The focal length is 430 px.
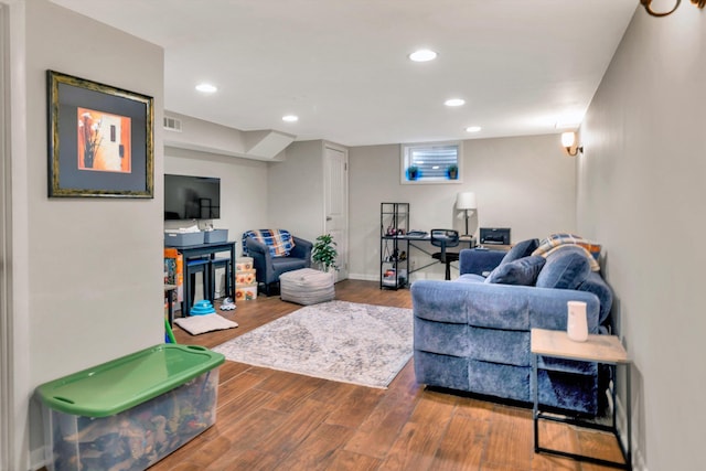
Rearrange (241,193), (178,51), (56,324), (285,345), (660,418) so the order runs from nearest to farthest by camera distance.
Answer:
1. (660,418)
2. (56,324)
3. (178,51)
4. (285,345)
5. (241,193)

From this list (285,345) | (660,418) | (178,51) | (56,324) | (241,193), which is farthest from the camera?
(241,193)

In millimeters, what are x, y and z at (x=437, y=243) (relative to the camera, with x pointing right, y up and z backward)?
(1205, -110, -6156)

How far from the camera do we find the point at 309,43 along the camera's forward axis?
2549 millimetres

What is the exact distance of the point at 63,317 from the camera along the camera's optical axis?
2.08 metres

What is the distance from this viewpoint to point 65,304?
2.09 m

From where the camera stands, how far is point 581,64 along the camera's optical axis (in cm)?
292

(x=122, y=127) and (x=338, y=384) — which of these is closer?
(x=122, y=127)

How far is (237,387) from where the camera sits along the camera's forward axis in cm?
290

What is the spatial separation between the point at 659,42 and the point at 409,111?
2830mm

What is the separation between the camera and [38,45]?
196cm

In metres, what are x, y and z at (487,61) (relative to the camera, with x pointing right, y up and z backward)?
(0.89, 1.16, -2.86)

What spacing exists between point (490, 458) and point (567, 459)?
0.37m

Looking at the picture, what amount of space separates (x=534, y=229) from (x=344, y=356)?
3.67 m

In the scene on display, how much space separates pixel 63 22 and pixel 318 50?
1318 mm

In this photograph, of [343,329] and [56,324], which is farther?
[343,329]

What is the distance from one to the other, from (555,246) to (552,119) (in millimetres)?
2082

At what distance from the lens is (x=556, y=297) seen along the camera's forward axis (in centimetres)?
244

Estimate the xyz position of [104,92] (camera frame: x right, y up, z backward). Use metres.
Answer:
(-1.30, 0.75, -2.25)

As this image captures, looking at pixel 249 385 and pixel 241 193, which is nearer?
pixel 249 385

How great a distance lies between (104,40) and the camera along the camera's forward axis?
88.9 inches

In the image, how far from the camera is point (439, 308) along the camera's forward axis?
2684 mm

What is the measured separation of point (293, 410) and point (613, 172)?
7.83ft
